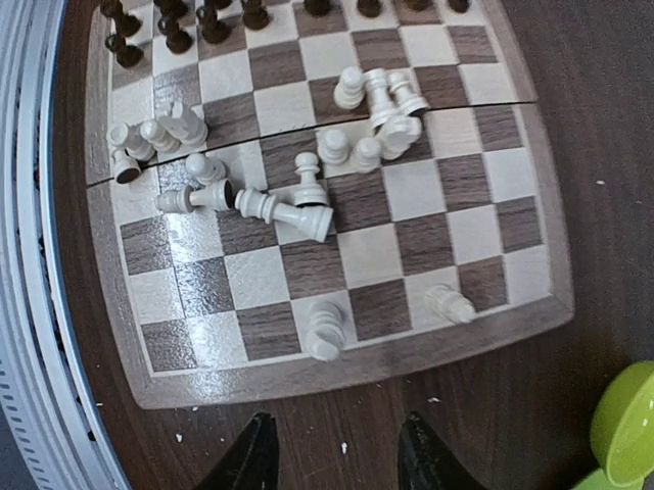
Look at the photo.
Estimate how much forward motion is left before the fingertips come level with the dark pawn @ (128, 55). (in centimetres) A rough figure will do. 14 cm forward.
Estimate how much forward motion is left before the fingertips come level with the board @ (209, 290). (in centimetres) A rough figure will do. 9 cm forward.
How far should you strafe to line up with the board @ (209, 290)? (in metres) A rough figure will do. Estimate: 0.07 m to the left.
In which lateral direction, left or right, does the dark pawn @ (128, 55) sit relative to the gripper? Left, that's it.
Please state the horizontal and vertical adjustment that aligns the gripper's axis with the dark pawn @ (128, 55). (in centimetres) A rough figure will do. The gripper should go 13 cm to the left and 13 cm up.
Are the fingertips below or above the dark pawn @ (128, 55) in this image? The fingertips appear below the dark pawn @ (128, 55) in the image.
